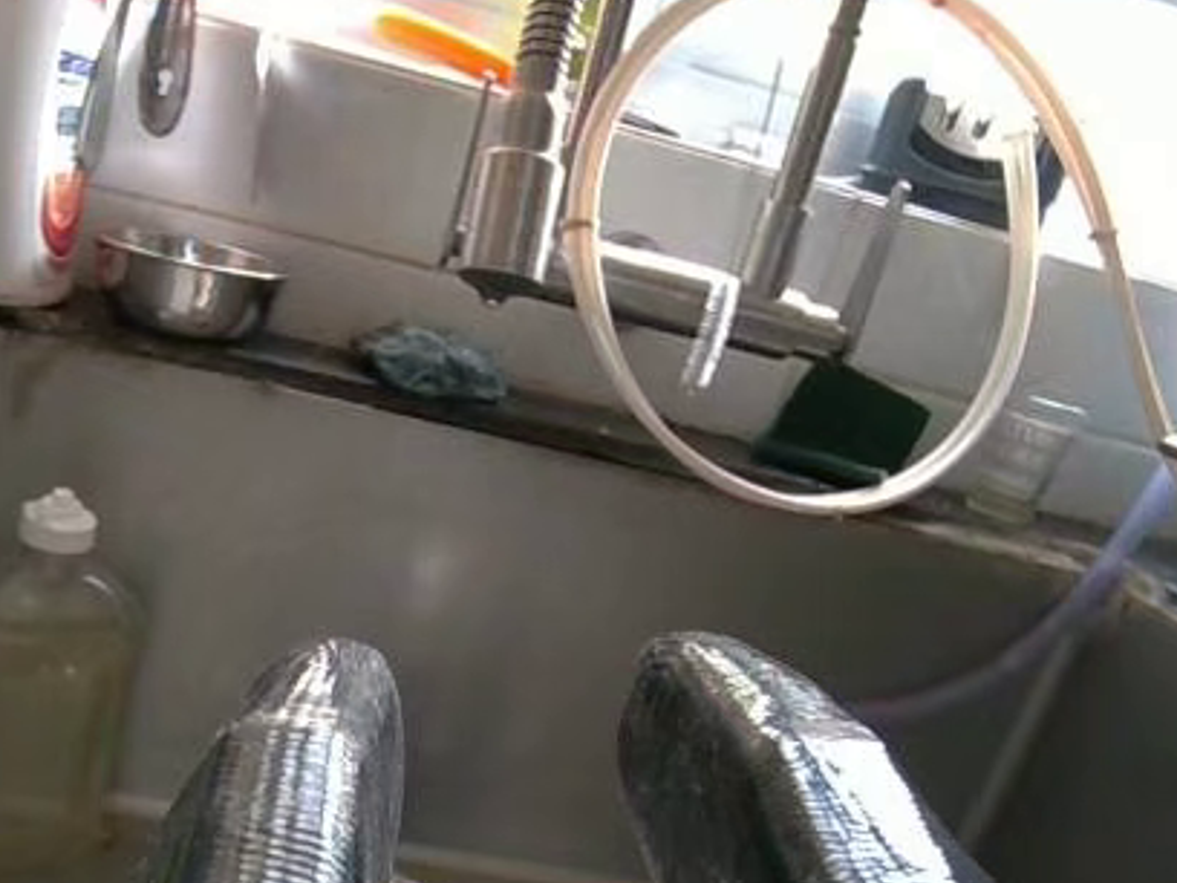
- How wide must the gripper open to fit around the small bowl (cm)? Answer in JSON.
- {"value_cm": 7.1}
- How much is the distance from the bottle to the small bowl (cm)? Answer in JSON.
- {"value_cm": 19.0}
